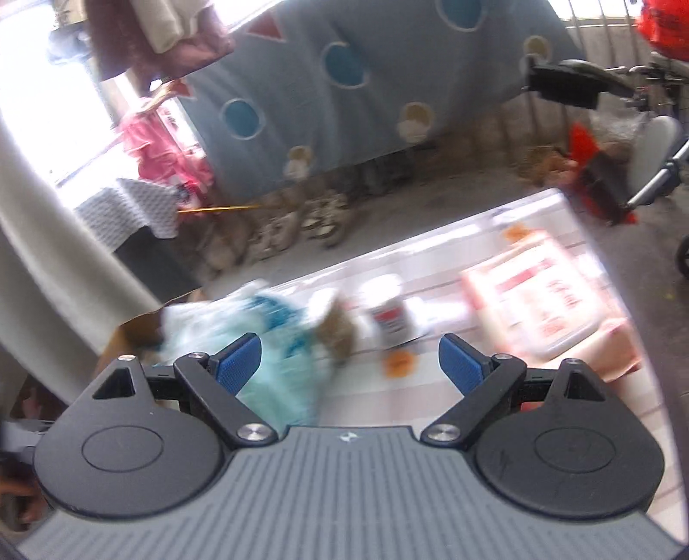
The spot at pixel (130,216) is how far from the camera?
A. 659 centimetres B. 364 centimetres C. 111 centimetres D. 201 centimetres
Answer:
C
If I'm looking through this camera, how far away is the spot at pixel (152,254)?
A. 232 centimetres B. 124 centimetres C. 437 centimetres
Answer:
B
Which sits further from the lens, the spot at pixel (446,92) or the spot at pixel (91,291)?
A. the spot at pixel (91,291) B. the spot at pixel (446,92)
Answer:
B
Of the spot at pixel (217,248) and the spot at pixel (355,39), which sits deeper in the scene?
A. the spot at pixel (355,39) B. the spot at pixel (217,248)
Answer:
B
Work out how far the spot at pixel (569,350) is from the spot at pixel (130,216).
A. 147 centimetres B. 265 centimetres
Answer:
A
At what distance from the camera does the spot at pixel (569,350) appear?
A. 32 centimetres B. 23 centimetres C. 46 centimetres
Answer:
B
